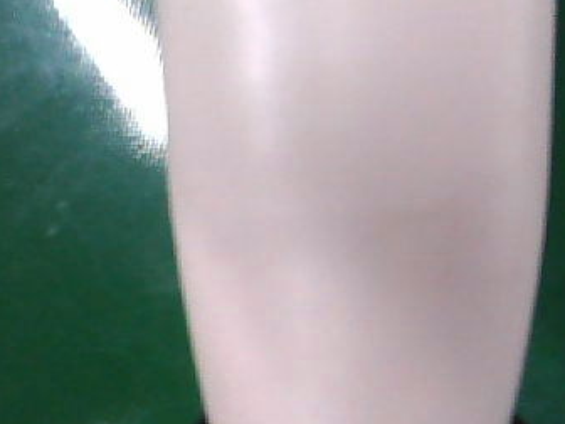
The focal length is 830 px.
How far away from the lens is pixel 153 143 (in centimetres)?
21.6

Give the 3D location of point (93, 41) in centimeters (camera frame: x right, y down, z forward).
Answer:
(-4.8, -4.3, 21.5)

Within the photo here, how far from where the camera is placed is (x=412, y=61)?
0.243ft

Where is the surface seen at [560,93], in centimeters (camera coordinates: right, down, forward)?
(6.9, -2.9, 20.1)

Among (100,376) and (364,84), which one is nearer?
(364,84)

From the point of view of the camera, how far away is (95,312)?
0.227 metres

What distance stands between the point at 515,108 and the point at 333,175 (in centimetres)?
1.9

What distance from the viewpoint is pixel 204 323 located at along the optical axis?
0.286 ft

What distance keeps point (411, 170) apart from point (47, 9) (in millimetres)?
163

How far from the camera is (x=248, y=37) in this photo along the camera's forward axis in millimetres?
76

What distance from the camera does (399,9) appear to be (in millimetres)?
73

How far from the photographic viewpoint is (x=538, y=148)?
0.083 m

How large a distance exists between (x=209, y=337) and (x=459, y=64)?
3.7 centimetres

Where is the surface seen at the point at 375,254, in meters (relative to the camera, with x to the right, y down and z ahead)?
(0.009, 0.004, 0.078)

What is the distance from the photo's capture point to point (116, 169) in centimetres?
22.0

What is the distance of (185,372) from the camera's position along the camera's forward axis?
8.89 inches

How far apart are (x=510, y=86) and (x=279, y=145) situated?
23 mm

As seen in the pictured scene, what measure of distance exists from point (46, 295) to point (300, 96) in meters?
0.168

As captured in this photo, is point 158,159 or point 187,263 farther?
point 158,159

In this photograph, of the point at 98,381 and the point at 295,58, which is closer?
the point at 295,58
